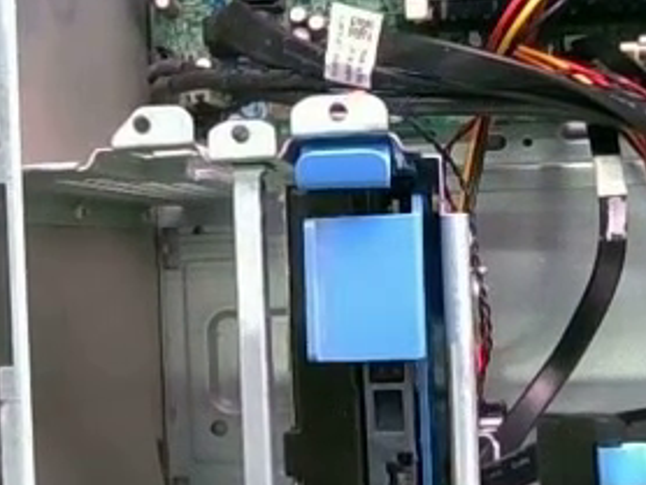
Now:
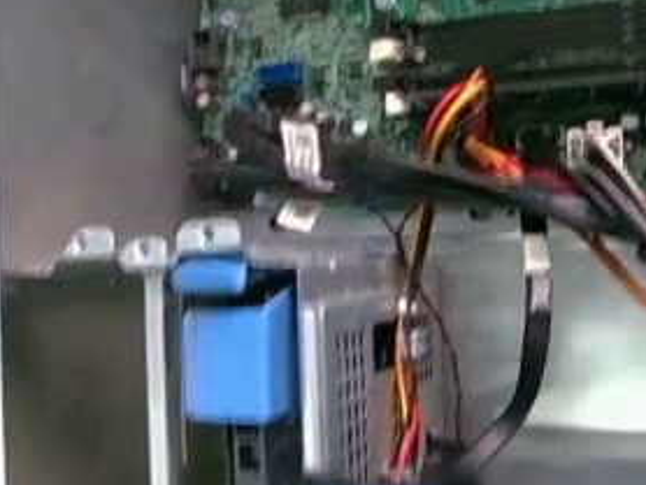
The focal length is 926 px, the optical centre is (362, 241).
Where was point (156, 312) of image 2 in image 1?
[251, 222]
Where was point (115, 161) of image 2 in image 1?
[78, 60]
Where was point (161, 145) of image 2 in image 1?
[119, 50]
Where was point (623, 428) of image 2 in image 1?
out of view
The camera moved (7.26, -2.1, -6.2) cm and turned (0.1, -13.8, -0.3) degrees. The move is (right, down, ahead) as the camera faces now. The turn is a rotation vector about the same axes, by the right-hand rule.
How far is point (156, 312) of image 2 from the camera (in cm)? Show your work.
Match in image 1: (251, 222)
Lens distortion: small
Without the rotation = (251, 222) rotated by (-0.1, 13.8, 0.3) degrees = (475, 224)
Disparity in x = 475 - 156 = 319 px
Pixels from centre = 475 - 362 = 113 px
Depth = (focal length · move right - pixels from centre · move ahead) / disparity = (926 · 7.26 - 113 · (-6.2)) / 319 = (6722.76 - (-700.6)) / 319 = 7423.36 / 319 = 23.3 cm
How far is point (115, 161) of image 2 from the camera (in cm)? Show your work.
Match in image 1: (78, 60)
Lens distortion: small
Without the rotation = (78, 60) rotated by (-0.1, 13.8, 0.3) degrees = (310, 68)
Disparity in x = 310 - 115 = 195 px
Pixels from centre = 310 - 362 = -52 px
Depth = (focal length · move right - pixels from centre · move ahead) / disparity = (926 · 7.26 - (-52) · (-6.2)) / 195 = (6722.76 - 322.4) / 195 = 6400.36 / 195 = 32.8 cm
